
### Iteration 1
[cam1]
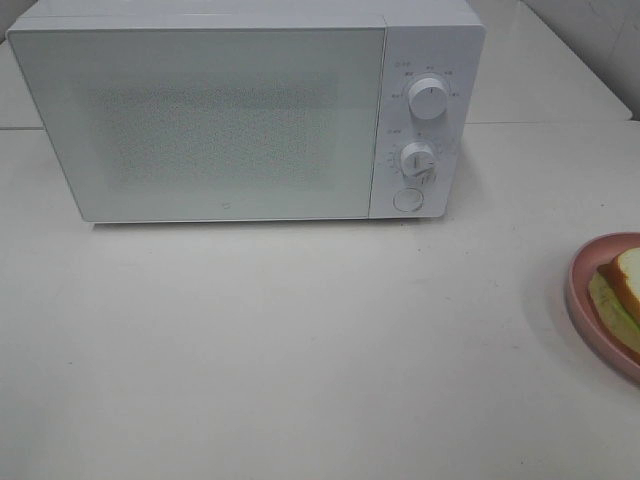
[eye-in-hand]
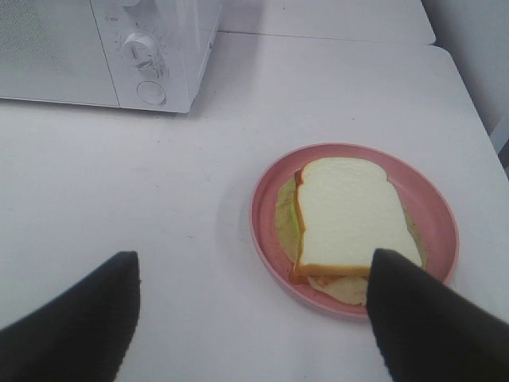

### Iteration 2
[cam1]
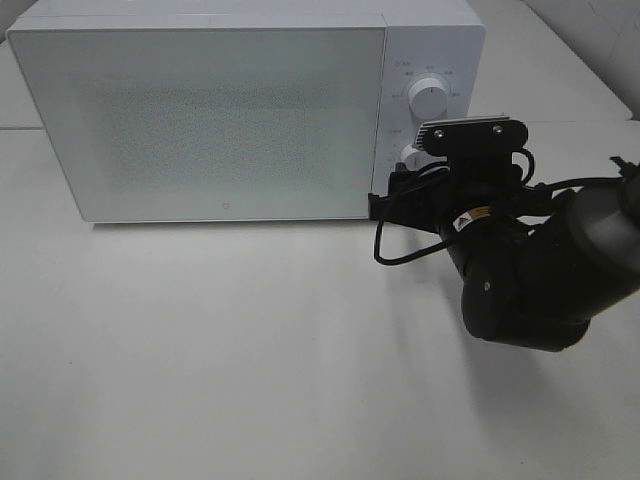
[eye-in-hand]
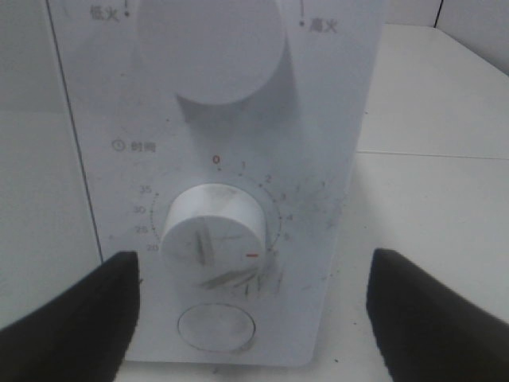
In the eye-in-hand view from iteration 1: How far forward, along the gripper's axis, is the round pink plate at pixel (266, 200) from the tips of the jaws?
It's 292 mm.

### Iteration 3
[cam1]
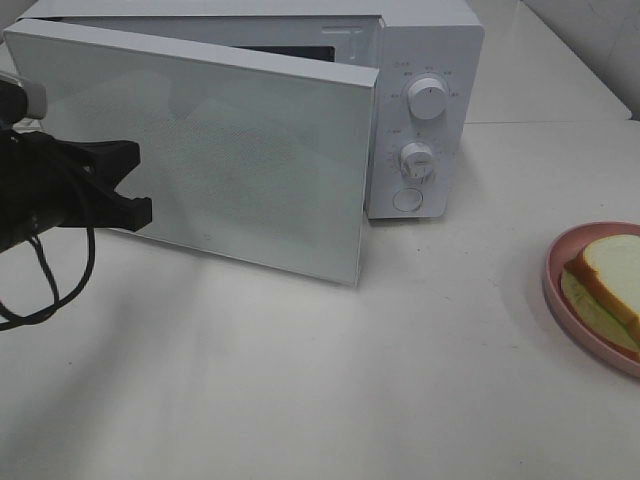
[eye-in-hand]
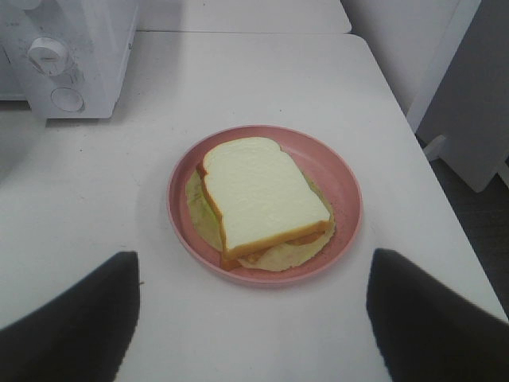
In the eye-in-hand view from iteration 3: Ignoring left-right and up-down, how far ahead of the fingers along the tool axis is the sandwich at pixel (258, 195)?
I'd say 258 mm.
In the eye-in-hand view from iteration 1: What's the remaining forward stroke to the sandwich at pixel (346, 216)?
Roughly 240 mm.
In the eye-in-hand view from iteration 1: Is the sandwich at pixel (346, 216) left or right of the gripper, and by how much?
93 mm right.
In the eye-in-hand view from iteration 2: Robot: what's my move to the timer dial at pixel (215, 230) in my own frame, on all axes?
Approximately 13 mm left, 8 mm up and 15 mm forward.
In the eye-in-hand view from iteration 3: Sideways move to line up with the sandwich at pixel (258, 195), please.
Probably 10 mm right.
